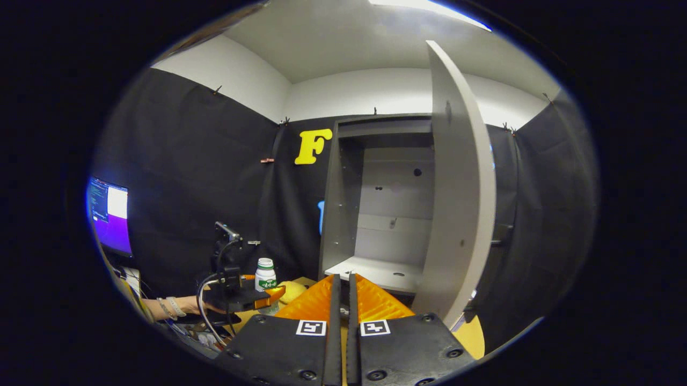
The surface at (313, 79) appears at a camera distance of 147.4cm.
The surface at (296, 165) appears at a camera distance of 110.4cm.
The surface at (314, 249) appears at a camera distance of 95.7cm.
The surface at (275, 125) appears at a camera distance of 123.2cm.
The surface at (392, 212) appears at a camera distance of 70.7cm.
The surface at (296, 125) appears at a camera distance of 117.7cm.
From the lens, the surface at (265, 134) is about 115.7cm away.
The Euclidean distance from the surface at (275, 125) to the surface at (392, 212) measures 120.5cm.
